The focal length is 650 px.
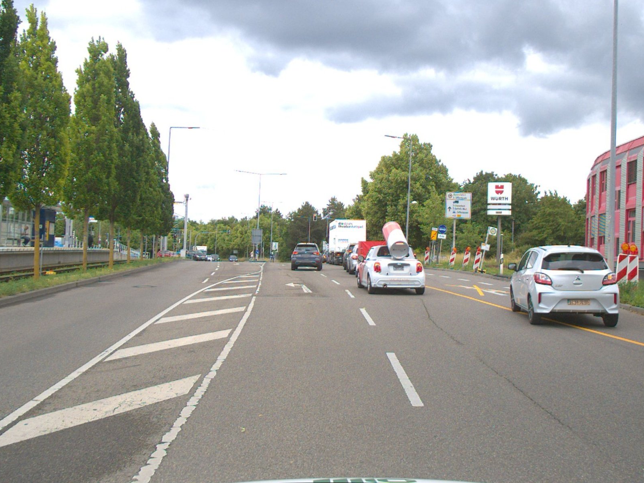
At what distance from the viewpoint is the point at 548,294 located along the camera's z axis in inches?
472

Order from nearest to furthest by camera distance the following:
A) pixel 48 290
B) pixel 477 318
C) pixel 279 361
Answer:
pixel 279 361 < pixel 477 318 < pixel 48 290

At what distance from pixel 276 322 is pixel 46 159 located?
13.7 m

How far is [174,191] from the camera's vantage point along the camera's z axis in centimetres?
5389

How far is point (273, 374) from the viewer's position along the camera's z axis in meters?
7.39

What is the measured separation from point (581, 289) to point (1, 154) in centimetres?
1332

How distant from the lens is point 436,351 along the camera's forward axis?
9.06 meters

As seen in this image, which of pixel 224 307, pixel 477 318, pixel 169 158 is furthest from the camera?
pixel 169 158

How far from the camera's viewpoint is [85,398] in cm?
614

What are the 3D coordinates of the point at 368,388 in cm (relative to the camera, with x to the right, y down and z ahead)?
(48, 146, 679)

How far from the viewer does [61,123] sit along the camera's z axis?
21.1 m

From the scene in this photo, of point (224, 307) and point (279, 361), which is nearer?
point (279, 361)

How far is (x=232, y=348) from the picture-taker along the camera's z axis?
29.1 ft

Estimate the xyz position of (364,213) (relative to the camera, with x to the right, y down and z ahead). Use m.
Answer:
(4.32, -2.78, 66.64)

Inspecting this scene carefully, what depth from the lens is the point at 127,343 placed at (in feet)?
30.5

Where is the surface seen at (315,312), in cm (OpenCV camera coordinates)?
(-14, 143, 1368)

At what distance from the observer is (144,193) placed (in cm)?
3788

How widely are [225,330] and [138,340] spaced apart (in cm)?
153

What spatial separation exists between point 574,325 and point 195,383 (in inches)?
317

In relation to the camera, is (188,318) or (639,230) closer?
(188,318)

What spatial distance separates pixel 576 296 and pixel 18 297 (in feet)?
39.4

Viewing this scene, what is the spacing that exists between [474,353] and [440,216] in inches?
1686

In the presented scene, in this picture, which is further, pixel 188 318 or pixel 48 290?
pixel 48 290
